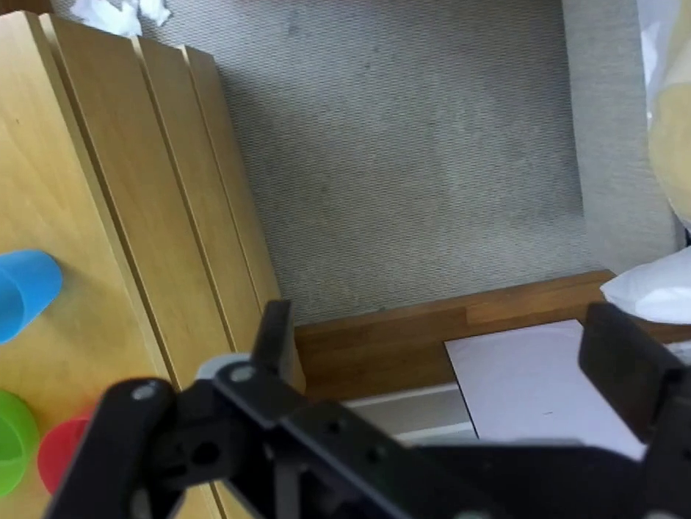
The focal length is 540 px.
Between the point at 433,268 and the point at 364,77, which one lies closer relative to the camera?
the point at 364,77

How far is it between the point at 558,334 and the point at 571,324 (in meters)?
0.056

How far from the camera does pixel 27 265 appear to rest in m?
0.489

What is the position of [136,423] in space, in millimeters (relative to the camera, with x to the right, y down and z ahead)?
(-38, 30, 96)

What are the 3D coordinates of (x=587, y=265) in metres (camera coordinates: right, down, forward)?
(0.595, 0.016, 1.344)

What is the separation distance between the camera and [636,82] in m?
0.835

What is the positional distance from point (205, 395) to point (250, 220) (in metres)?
1.083

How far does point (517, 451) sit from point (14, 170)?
55.7 centimetres

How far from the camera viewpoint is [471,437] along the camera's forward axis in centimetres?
118.4

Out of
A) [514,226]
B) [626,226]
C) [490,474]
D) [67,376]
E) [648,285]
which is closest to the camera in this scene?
[490,474]

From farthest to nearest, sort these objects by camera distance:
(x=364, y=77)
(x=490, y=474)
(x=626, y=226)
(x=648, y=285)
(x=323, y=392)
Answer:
(x=323, y=392), (x=364, y=77), (x=626, y=226), (x=648, y=285), (x=490, y=474)

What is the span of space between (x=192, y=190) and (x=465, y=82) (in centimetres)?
70.1

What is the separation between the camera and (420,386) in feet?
4.698

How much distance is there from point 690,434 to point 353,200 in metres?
1.222

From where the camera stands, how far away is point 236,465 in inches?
4.51

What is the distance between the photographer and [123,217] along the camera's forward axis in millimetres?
576

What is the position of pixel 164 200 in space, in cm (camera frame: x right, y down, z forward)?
(-24.0, -7.8, 70.7)

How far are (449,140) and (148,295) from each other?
868mm

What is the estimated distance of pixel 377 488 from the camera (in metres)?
0.076

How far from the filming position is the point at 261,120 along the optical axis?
1251mm

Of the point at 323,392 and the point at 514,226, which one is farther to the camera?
the point at 323,392

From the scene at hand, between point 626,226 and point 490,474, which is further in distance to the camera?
point 626,226

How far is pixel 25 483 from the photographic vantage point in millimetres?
607
